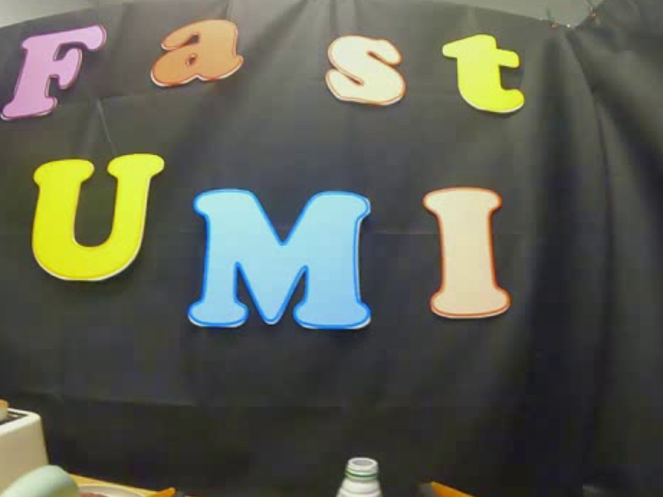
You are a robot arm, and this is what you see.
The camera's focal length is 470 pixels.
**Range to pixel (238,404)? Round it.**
0.86 m

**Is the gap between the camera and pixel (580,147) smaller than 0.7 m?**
No

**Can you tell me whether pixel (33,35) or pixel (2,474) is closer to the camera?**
Pixel (2,474)

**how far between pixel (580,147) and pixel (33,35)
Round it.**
1.54 m

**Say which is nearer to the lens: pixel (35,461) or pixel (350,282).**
Pixel (35,461)

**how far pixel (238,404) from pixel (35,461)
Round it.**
0.42 m

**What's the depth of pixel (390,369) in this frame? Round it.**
0.90 m

